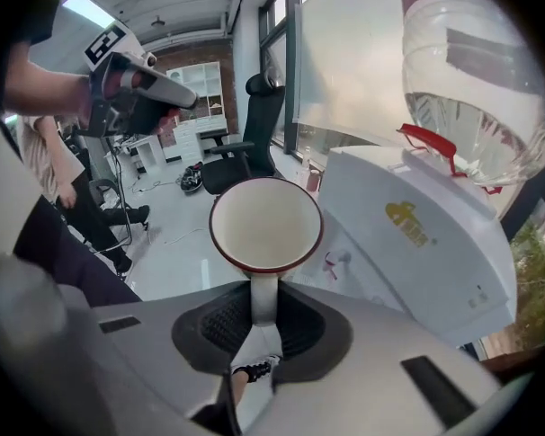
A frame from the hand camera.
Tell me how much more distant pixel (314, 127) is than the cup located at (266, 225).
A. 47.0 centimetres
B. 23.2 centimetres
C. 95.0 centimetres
C.
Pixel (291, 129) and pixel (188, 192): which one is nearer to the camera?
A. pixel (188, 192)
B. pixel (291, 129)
B.
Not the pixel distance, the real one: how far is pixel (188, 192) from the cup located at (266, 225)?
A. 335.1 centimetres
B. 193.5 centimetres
B.
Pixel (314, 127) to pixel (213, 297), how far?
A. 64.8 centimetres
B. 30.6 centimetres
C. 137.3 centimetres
C.
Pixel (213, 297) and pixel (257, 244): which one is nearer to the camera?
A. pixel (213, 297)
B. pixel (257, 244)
A.
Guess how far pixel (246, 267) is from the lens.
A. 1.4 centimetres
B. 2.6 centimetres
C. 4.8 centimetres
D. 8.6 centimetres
D.
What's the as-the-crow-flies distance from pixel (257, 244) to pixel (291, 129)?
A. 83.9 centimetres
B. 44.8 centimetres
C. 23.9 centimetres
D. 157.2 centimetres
D.
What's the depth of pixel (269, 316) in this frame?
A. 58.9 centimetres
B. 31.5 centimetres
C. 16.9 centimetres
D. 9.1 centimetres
D.
